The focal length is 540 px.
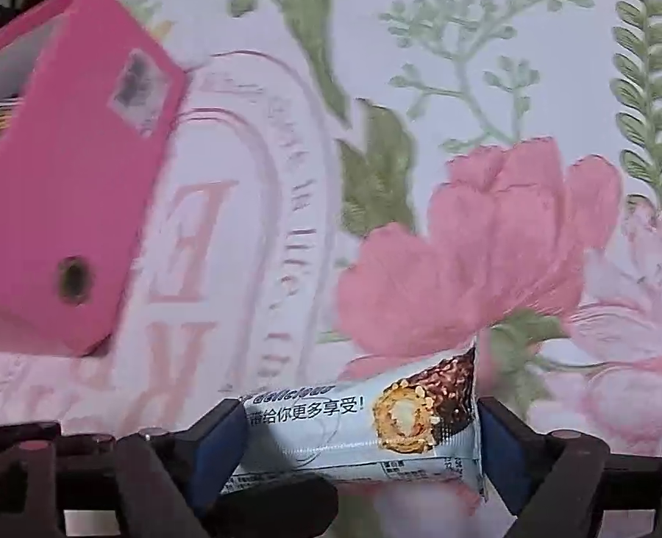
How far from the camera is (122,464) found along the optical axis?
8.3cm

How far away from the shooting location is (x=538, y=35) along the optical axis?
0.851 feet

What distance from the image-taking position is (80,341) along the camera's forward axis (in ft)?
0.904

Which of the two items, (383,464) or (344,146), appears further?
(344,146)

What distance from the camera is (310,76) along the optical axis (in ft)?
1.012

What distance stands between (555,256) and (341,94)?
0.491 ft

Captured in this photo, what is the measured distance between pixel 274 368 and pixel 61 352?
0.483ft

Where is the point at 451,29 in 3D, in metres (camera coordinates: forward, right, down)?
(0.284, 0.067, -0.136)

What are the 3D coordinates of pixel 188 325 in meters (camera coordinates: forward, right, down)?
(0.268, -0.071, 0.028)

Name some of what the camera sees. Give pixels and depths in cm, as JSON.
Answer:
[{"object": "snack bar", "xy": [362, 418], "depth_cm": 13.7}, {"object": "open pink box", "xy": [68, 190], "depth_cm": 26.5}]

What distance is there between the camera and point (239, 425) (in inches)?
5.37

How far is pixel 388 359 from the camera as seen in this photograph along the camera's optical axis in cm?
21.6

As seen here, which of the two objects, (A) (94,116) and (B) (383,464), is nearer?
(B) (383,464)

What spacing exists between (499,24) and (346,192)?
130mm

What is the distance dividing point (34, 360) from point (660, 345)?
343 millimetres

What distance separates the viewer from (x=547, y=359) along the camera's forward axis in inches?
7.60

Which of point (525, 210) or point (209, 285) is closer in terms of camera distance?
point (525, 210)

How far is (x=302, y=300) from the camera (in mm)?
247
